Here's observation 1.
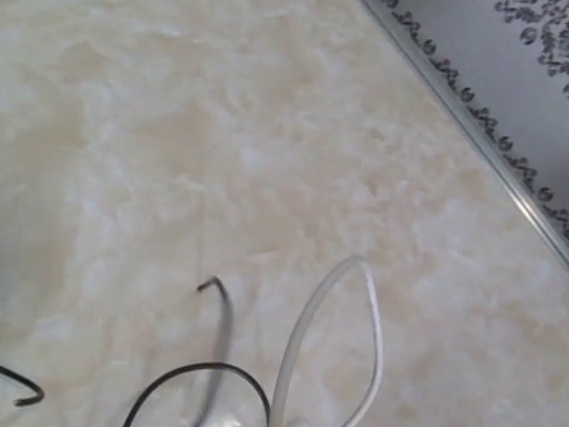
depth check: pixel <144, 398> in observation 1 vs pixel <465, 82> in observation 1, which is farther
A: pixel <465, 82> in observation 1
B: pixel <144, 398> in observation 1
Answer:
A
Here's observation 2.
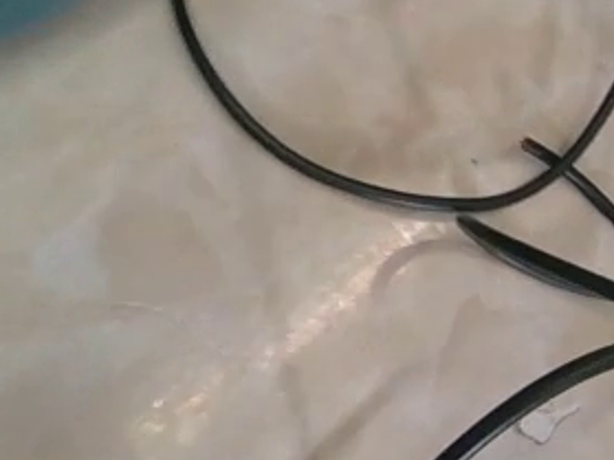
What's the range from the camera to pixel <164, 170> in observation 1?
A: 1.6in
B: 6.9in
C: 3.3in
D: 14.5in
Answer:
D
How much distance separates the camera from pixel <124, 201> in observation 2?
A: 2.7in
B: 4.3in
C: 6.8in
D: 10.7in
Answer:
C
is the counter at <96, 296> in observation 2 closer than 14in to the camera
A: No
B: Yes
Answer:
B
